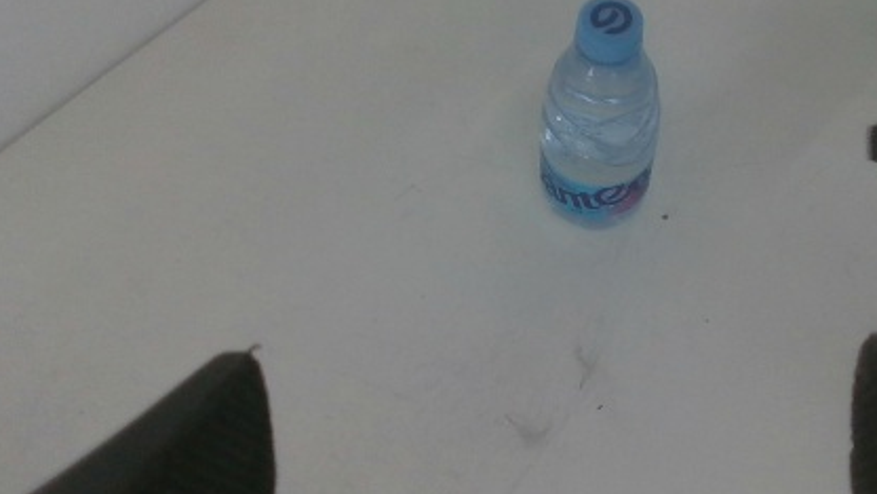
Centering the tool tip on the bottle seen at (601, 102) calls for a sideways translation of 3 centimeters to the right.
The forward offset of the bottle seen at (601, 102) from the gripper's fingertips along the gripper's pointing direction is 35 centimeters.
